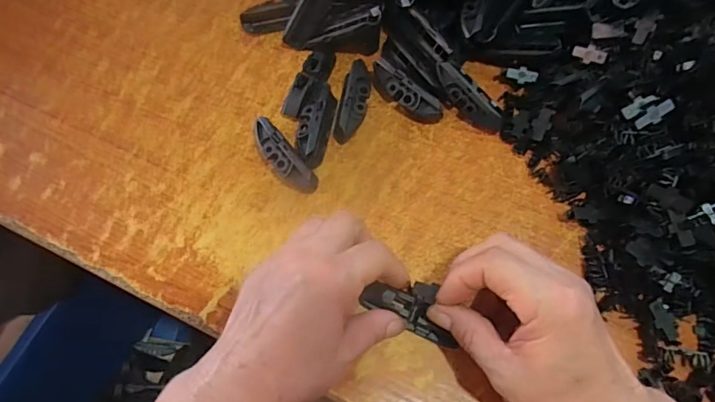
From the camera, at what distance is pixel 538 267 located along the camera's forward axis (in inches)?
10.26

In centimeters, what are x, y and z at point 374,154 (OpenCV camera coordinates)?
(1.4, -3.8, 37.8)

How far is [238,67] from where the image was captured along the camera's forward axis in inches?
16.17

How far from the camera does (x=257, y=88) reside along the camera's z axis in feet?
1.32

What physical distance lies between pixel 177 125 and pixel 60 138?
0.301ft

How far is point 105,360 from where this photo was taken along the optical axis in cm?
77.1

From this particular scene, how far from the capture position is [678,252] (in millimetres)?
313

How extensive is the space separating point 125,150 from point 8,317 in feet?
1.22

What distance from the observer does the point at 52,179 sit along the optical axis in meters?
0.36

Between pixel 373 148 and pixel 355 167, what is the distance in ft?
0.07

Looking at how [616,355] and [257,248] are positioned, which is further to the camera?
[257,248]

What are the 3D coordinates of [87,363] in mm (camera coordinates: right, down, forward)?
(-426, 257, 743)

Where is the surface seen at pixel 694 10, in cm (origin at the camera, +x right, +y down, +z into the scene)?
(24.0, -13.6, 33.5)

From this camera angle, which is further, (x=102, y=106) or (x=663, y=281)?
(x=102, y=106)

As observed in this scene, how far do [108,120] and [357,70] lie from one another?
0.685 feet

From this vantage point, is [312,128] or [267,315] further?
[312,128]

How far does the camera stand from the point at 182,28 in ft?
1.40

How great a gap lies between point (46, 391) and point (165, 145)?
53.4 cm

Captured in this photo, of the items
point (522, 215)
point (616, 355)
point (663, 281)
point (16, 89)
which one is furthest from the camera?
point (16, 89)

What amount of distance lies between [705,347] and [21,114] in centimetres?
54.2

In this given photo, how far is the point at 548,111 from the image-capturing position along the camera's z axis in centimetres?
37.5

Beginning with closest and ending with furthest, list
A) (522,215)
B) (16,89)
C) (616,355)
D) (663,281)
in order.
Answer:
(616,355), (663,281), (522,215), (16,89)

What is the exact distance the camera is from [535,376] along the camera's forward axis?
24.3 cm
